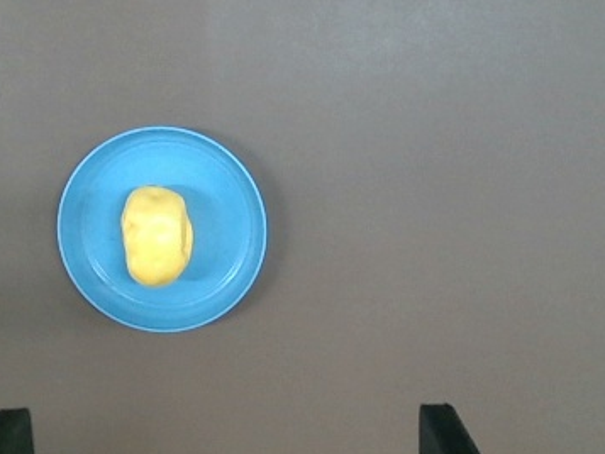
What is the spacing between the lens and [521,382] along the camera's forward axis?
68.7 cm

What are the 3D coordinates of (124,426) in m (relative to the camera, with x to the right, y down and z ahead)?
(-0.184, 0.205, 0.683)

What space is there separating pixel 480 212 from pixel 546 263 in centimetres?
8.5

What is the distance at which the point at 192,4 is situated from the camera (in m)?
0.595

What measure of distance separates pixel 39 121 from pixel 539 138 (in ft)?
1.576

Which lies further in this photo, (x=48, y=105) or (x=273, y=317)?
(x=273, y=317)

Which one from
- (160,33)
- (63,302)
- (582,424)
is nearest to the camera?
(160,33)

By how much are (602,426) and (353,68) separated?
0.446 m

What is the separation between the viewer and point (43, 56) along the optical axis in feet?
1.969

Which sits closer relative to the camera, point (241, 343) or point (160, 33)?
point (160, 33)

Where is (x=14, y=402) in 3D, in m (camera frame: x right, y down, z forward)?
(-0.297, 0.180, 0.672)

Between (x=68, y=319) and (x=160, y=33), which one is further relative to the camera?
(x=68, y=319)

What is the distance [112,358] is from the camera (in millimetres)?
667

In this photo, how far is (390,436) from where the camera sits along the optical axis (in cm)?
69.5

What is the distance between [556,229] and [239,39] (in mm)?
358

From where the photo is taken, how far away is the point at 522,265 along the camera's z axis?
0.660 meters

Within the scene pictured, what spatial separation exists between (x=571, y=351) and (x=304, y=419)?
279 mm

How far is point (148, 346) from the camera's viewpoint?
66.5 cm

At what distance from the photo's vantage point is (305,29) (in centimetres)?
60.4

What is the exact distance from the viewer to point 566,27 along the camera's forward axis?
61.3 centimetres

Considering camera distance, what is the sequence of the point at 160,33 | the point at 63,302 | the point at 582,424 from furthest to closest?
the point at 582,424
the point at 63,302
the point at 160,33

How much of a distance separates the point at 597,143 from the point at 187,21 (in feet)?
1.339

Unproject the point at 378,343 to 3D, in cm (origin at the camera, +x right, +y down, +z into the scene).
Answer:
(7.6, 11.5, 67.3)
